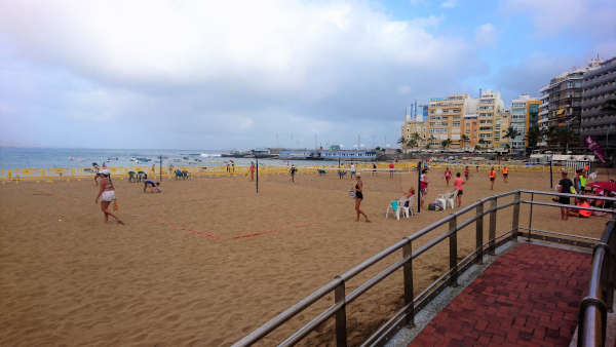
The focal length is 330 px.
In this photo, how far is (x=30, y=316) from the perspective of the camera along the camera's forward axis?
4.75 m

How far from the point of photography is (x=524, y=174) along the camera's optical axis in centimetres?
3319

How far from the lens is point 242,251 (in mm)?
7684

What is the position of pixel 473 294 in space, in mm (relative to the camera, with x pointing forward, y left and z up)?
(3936, -1989, -1447)

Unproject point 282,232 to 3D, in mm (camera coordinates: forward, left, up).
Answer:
(9391, 720, -1690)

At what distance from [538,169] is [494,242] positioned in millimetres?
38576

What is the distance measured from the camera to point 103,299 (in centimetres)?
528

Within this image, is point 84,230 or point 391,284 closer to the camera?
point 391,284

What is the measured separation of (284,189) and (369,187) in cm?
548

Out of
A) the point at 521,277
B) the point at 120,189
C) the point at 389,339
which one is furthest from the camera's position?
the point at 120,189

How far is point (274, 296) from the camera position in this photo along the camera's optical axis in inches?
206

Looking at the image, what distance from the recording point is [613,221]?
10.3ft

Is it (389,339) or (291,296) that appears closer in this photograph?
(389,339)

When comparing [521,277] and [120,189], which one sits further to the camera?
[120,189]

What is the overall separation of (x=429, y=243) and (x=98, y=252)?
7.50 metres

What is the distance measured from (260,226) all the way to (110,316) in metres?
5.67

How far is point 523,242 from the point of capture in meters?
5.76

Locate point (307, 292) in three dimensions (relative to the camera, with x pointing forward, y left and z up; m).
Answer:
(5.26, 0.01, -1.90)

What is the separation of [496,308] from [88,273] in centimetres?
687

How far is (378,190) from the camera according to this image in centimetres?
1970

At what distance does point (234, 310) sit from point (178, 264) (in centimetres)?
262

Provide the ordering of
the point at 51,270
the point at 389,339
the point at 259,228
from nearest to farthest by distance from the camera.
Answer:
the point at 389,339 < the point at 51,270 < the point at 259,228

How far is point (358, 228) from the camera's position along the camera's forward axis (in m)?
9.81
